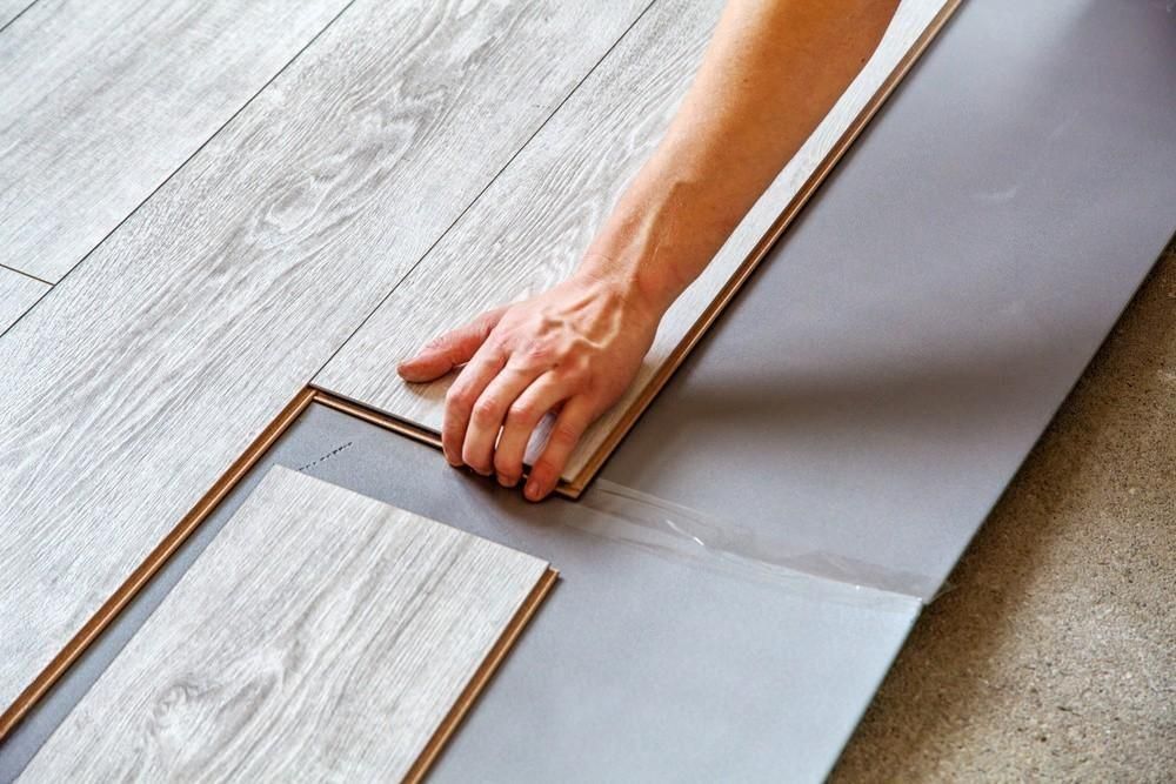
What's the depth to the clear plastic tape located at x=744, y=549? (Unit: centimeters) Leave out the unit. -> 140.5
